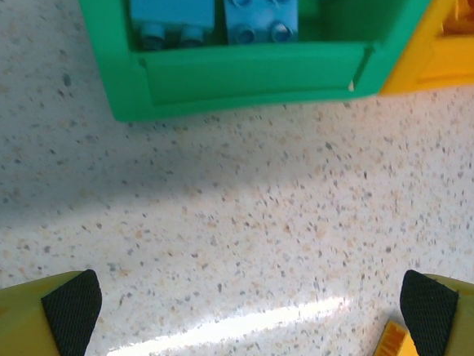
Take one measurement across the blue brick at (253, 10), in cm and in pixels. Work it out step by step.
Physical span: about 3.1 cm
Opposite edges: (225, 10), (297, 10)
Apparent span = 297 - 225 = 72 px
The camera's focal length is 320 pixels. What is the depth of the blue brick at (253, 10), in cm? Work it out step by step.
Depth = focal length * physical span / apparent span = 320 * 3.1 / 72 = 13.8 cm
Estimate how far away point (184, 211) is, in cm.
15.9
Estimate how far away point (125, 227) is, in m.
0.152
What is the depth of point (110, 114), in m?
0.150
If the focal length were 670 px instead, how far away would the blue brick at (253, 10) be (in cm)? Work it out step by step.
Depth = focal length * physical span / apparent span = 670 * 3.1 / 72 = 28.8 cm
